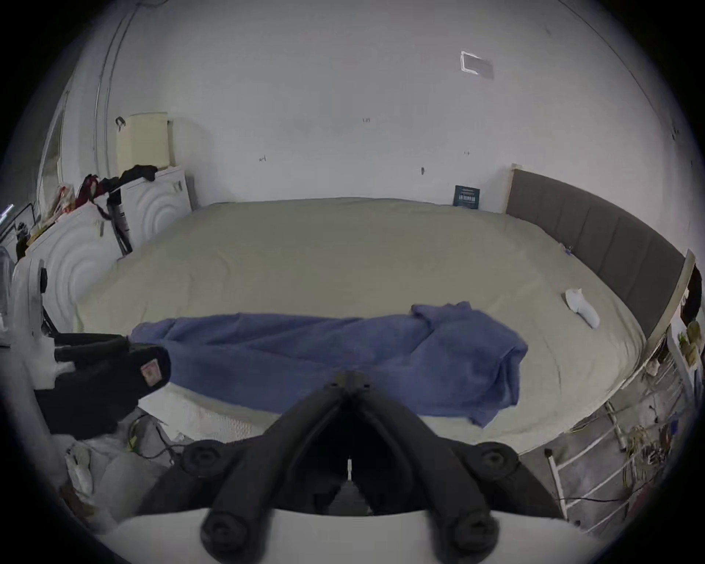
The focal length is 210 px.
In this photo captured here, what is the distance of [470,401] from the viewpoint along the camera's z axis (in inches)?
6.94

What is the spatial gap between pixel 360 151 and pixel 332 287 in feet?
3.333

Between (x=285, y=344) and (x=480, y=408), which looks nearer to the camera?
(x=480, y=408)

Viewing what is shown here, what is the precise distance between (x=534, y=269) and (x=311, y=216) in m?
0.833

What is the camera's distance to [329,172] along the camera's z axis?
45.21 inches

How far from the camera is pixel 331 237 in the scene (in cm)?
62.9

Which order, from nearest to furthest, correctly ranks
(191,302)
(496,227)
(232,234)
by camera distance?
(191,302)
(232,234)
(496,227)

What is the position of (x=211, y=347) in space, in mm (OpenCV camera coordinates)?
(-195, 90, 236)

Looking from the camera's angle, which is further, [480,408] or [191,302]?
[191,302]

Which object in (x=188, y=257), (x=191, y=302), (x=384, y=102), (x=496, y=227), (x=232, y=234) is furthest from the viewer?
(x=384, y=102)

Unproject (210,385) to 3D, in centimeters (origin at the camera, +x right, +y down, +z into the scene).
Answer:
(-17.9, 13.0, 20.0)

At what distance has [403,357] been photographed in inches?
9.26

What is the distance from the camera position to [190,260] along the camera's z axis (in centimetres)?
50.9

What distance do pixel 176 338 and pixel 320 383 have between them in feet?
0.799

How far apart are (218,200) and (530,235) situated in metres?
1.918

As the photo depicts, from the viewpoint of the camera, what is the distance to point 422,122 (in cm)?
93.4

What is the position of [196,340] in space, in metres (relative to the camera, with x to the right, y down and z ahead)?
(-0.235, 0.088, 0.249)

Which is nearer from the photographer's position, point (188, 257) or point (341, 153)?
point (188, 257)

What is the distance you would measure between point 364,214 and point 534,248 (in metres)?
0.705

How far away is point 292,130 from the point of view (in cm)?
100.4

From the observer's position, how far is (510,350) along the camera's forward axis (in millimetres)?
172

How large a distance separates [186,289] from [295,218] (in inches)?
20.02

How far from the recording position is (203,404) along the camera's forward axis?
0.720ft
